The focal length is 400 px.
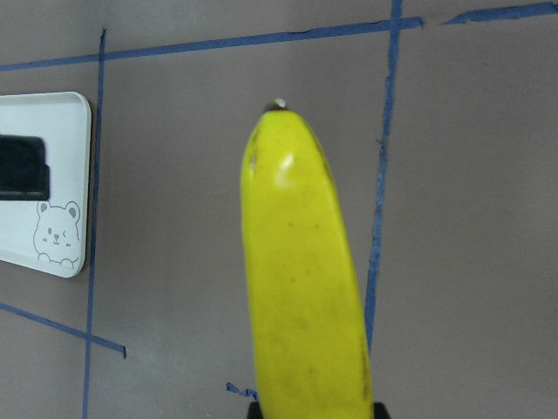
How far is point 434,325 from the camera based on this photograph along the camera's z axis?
1.206ft

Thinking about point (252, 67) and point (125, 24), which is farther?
point (125, 24)

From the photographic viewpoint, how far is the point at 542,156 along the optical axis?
328 millimetres

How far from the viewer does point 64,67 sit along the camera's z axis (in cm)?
59.5

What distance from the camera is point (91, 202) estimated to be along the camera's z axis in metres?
0.575

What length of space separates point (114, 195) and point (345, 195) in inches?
12.95

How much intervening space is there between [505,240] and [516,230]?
0.040 ft

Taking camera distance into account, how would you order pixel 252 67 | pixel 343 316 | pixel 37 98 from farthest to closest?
pixel 37 98, pixel 252 67, pixel 343 316

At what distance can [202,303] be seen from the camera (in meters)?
0.488

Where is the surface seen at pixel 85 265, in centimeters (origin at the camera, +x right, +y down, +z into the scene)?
(-28.2, 8.3, 58.4)

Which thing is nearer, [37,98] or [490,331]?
[490,331]

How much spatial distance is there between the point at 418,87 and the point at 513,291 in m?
0.196

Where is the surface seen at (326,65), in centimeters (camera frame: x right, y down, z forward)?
(4.7, -14.4, 40.9)

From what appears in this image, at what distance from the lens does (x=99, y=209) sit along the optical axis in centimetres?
56.6

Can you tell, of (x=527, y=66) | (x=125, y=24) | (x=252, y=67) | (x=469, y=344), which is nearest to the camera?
(x=527, y=66)

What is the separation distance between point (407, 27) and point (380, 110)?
0.078 m

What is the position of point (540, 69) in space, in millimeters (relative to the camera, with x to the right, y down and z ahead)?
(212, -113, 327)

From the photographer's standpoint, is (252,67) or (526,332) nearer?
(526,332)

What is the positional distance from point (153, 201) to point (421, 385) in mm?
371

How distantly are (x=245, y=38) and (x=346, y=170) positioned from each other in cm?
19.2

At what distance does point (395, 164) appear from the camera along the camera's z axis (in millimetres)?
381

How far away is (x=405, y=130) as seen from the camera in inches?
14.79

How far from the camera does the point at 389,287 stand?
38.6 cm
